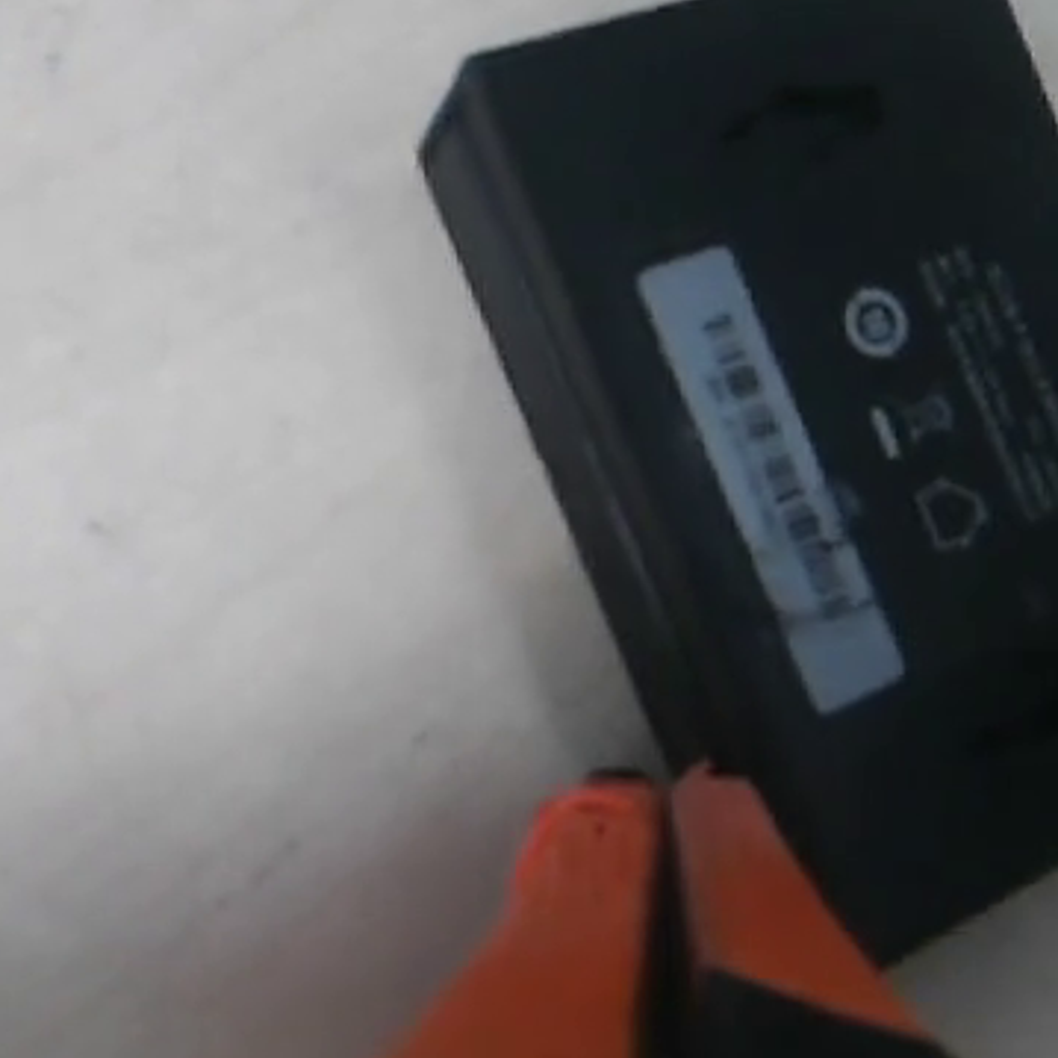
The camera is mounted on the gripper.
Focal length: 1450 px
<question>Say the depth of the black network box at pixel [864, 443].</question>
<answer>I'd say 12.2 cm.</answer>
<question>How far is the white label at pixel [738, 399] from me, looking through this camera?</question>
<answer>It's 11.9 cm away.</answer>
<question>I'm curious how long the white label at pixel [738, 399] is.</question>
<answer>That's around 3.9 cm.</answer>
